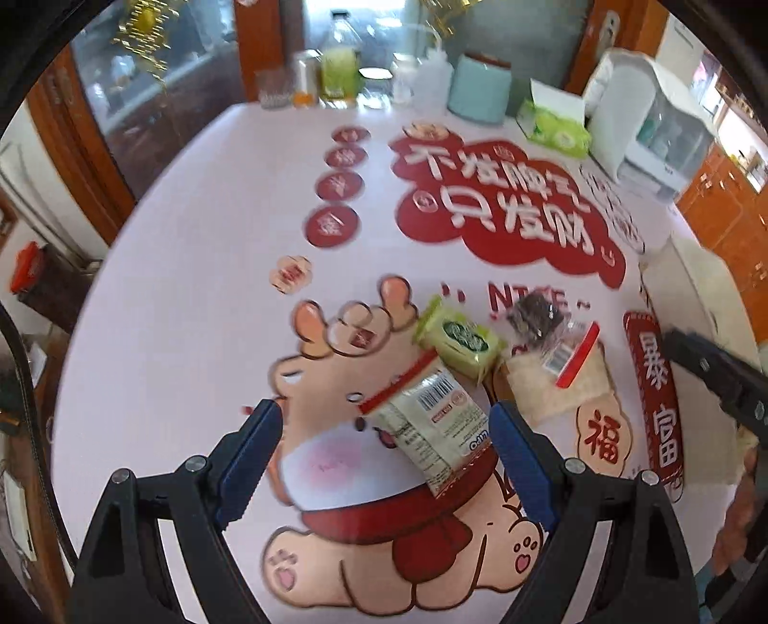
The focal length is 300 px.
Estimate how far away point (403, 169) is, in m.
0.326
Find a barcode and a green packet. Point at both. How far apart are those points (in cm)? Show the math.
Barcode: pixel (441, 386), depth ≈ 19.4 cm
Green packet: pixel (470, 347), depth ≈ 20.6 cm
Gap in the image plane ≈ 3.5 cm
Depth gap = 20.6 − 19.4 = 1.2 cm
Distance = √(gap in the image plane² + depth gap²) = √(3.5² + 1.2²) = 3.7 cm
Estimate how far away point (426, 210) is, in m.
0.293
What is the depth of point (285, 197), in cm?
29.2
